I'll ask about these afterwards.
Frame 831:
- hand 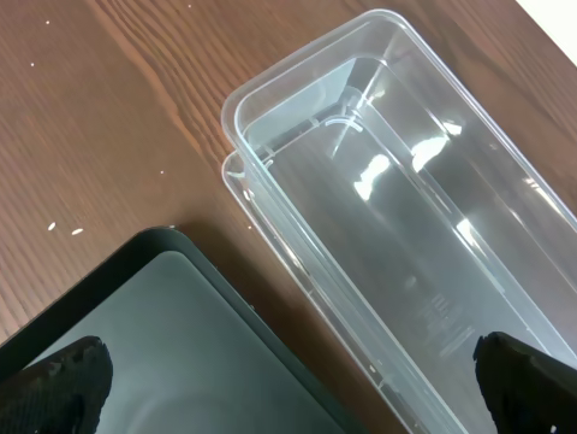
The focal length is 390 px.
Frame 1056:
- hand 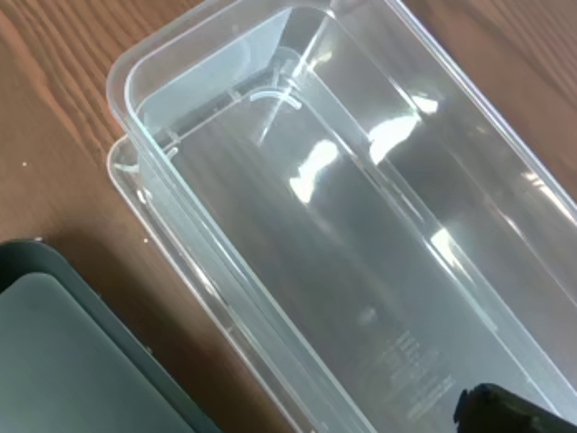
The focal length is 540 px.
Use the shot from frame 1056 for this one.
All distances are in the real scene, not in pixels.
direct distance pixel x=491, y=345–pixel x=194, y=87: 0.226 m
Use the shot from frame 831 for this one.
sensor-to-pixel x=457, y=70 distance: 0.365 m
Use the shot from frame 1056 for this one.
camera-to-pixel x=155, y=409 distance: 0.269 m
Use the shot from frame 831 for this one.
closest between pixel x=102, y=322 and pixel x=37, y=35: Pixel x=102, y=322
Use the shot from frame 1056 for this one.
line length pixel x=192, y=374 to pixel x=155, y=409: 0.026 m
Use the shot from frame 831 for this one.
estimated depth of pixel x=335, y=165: 0.322 m
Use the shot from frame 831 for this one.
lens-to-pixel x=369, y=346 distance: 0.281 m
